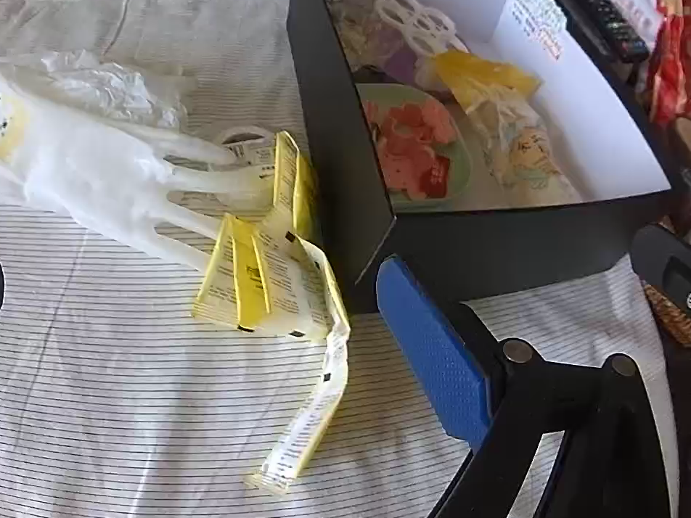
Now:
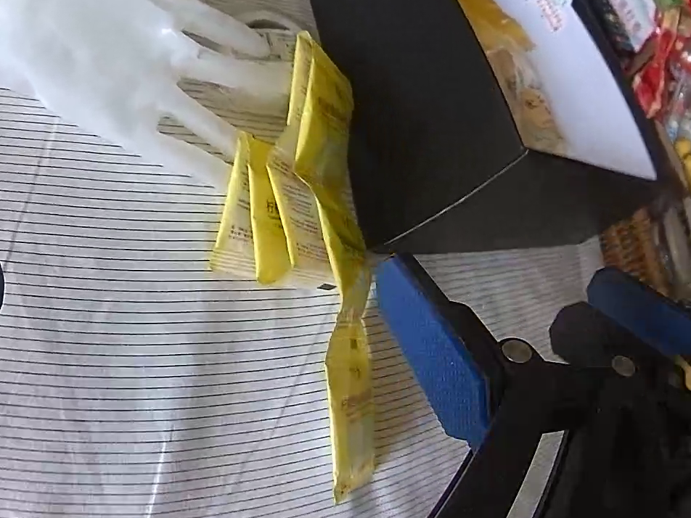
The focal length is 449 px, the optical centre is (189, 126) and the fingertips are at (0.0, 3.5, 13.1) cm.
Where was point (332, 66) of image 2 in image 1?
[308, 156]
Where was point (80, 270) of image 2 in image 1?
[100, 333]
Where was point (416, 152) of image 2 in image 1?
[350, 226]
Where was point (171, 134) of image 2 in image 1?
[164, 234]
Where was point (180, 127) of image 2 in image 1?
[172, 227]
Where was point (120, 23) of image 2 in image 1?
[119, 159]
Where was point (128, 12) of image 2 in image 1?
[123, 150]
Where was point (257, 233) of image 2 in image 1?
[239, 292]
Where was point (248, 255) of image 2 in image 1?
[230, 309]
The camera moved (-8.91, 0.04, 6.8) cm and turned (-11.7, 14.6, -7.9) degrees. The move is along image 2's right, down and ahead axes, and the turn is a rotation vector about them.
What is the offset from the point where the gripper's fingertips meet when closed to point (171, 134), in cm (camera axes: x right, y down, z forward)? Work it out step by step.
Match in image 1: (164, 234)
Lens distortion: small
Corrected for the turn = (164, 234) rotated by (11.7, -14.6, 7.9) degrees = (38, 131)
Parallax in x = 38 − 171 = -133 px
Pixels from centre = 38 − 189 = -151 px
Depth = (focal length × move right − pixels from centre × move ahead) / parallax = (449 × (-8.91) − (-151) × 6.8) / (-133) = (-4000.59 − (-1026.8)) / (-133) = -2973.79 / (-133) = 22.4 cm
Right of the camera = (x − centre x) × depth / focal length = (171 − 189) × 22.4 / 449 = -0.9 cm
Down from the camera = (y − centre y) × depth / focal length = (134 − 126) × 22.4 / 449 = 0.4 cm
Offset = (right, down, depth) − fingertips = (-0.9, 0.4, 22.4) − (0.0, 3.5, 13.1) = (-0.9, -3.1, 9.3) cm
If I closed now, would that point be between the fingertips? no
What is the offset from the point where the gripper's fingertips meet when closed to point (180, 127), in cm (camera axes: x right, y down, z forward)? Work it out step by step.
Match in image 1: (172, 227)
Lens distortion: small
Corrected for the turn = (172, 227) rotated by (11.7, -14.6, 7.9) degrees = (48, 124)
Parallax in x = 48 − 180 = -132 px
Pixels from centre = 48 − 189 = -141 px
Depth = (focal length × move right − pixels from centre × move ahead) / parallax = (449 × (-8.91) − (-141) × 6.8) / (-132) = (-4000.59 − (-958.8)) / (-132) = -3041.79 / (-132) = 23.0 cm
Right of the camera = (x − centre x) × depth / focal length = (180 − 189) × 23.0 / 449 = -0.5 cm
Down from the camera = (y − centre y) × depth / focal length = (127 − 126) × 23.0 / 449 = 0.1 cm
Offset = (right, down, depth) − fingertips = (-0.5, 0.1, 23.0) − (0.0, 3.5, 13.1) = (-0.5, -3.4, 9.9) cm
If I closed now, would that point be between the fingertips? no
